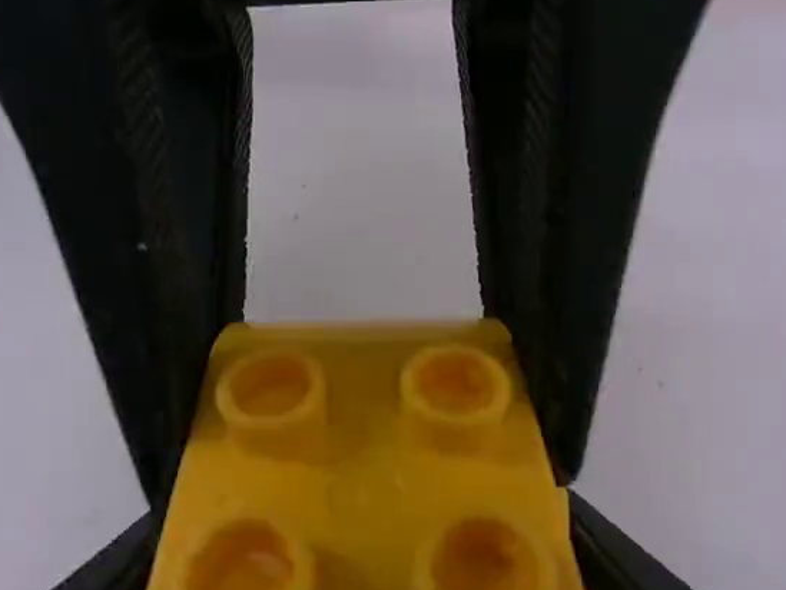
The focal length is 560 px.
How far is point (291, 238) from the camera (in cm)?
17.1
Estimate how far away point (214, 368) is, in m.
0.062
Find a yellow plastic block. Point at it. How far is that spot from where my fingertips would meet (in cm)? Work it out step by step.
Where the fingertips would meet: pixel (375, 523), depth ~ 9.5 cm
Yellow plastic block: pixel (367, 504), depth ~ 5.0 cm
Ahead = object depth - fingertip depth = 5.0 - 9.5 = -4.5 cm
Right of the fingertips ~ -0.1 cm
Down from the fingertips ~ -1.8 cm
Distance = sqrt(ahead**2 + right**2 + down**2) = sqrt((-4.5)**2 + (-0.1)**2 + (-1.8)**2) = 4.8 cm
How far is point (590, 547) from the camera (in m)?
0.071
